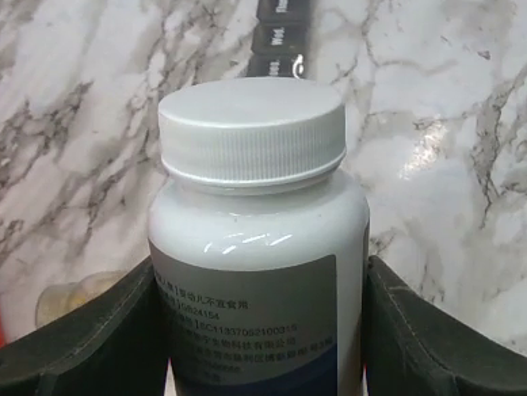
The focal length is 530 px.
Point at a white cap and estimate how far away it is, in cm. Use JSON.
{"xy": [239, 133], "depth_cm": 9.2}
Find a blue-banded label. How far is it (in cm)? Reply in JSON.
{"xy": [254, 334], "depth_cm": 10.5}
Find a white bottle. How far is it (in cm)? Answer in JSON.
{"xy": [259, 225], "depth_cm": 9.9}
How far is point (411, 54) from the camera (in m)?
0.381
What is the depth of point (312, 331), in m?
0.108
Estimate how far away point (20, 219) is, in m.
0.391
